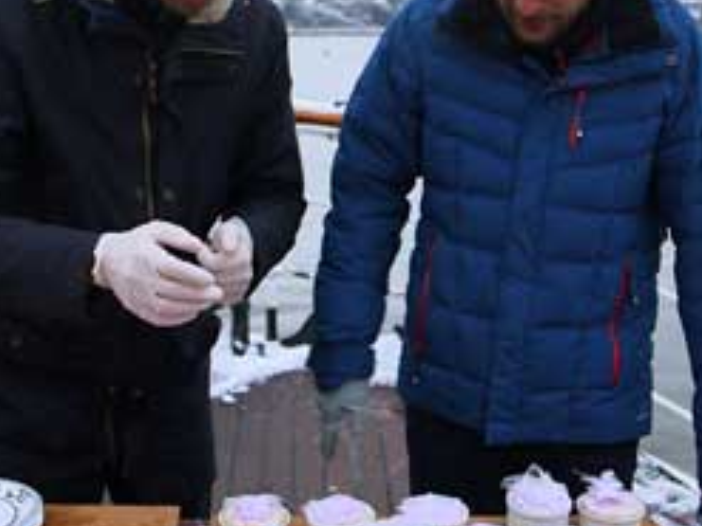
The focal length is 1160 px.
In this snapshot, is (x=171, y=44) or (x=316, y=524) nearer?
(x=316, y=524)

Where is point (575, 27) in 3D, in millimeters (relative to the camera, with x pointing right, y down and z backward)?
(297, -312, -1524)

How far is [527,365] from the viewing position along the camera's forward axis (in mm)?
1592

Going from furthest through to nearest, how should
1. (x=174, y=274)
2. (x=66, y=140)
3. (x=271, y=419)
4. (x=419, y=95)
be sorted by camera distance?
(x=271, y=419)
(x=419, y=95)
(x=66, y=140)
(x=174, y=274)

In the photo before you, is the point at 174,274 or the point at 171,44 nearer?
the point at 174,274

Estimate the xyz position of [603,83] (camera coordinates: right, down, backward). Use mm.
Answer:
(333, -236, -1521)

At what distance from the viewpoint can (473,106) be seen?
1575 mm

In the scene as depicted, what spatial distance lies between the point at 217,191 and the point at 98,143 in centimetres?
19

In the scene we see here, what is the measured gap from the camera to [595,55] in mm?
1518

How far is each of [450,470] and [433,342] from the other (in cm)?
20

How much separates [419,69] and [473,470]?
58 cm

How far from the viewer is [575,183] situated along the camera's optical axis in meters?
1.55

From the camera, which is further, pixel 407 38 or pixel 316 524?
pixel 407 38

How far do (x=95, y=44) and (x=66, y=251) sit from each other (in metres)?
0.29

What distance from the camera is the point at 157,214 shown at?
1.43 m

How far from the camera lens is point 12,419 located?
146 centimetres

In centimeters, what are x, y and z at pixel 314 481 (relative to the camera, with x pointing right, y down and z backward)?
(-10, 57, -307)

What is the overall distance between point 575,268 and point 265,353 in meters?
2.63

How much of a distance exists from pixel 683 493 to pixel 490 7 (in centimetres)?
141

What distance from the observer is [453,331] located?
164 centimetres

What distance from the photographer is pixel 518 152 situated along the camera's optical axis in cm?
156

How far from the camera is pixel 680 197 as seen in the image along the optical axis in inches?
61.3

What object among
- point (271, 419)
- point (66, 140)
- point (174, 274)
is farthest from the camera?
point (271, 419)
